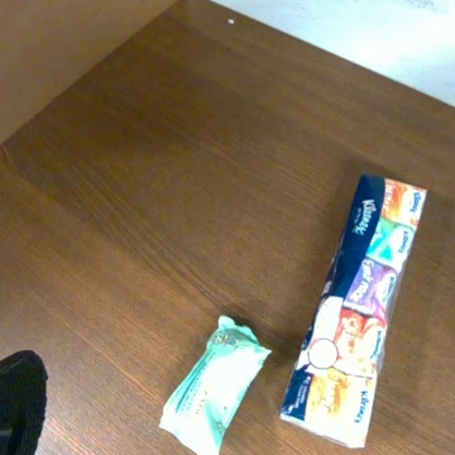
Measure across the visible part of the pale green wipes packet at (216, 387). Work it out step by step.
Physical span ~ 5.6 cm
Endpoints: (190, 372), (241, 401)
Apparent span = sqrt((241 - 190)**2 + (401 - 372)**2) = 59 px
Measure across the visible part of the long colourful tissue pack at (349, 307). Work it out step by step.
Physical span ~ 6.5 cm
Endpoints: (320, 300), (389, 317)
Apparent span = sqrt((389 - 320)**2 + (317 - 300)**2) = 71 px
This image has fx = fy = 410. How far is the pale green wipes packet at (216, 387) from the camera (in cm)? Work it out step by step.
Distance = focal length * physical span / apparent span = 410 * 5.6 / 59 = 38.9 cm
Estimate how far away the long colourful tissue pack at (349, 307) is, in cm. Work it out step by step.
Distance = focal length * physical span / apparent span = 410 * 6.5 / 71 = 37.5 cm
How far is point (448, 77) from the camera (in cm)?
55.2
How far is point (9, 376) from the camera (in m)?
0.077
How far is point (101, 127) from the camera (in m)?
0.572
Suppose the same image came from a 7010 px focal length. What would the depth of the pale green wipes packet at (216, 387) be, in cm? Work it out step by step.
Distance = focal length * physical span / apparent span = 7010 * 5.6 / 59 = 665.4 cm
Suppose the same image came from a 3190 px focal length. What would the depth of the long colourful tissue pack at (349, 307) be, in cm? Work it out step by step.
Distance = focal length * physical span / apparent span = 3190 * 6.5 / 71 = 292.0 cm
